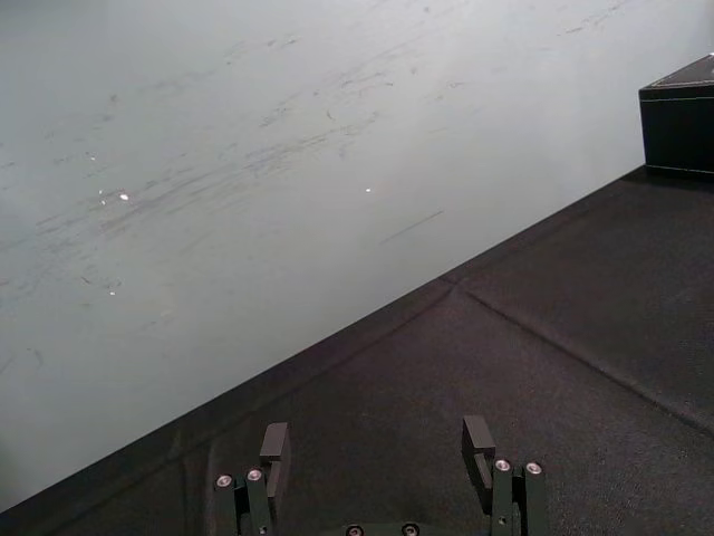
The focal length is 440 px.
what depth is pixel (393, 31) at
roughly 59.7 cm
what depth is pixel (30, 474) at
roughly 68.4 cm
what depth is pixel (395, 509) at
roughly 29.5 cm
what depth is pixel (281, 175) at
roughly 61.9 cm
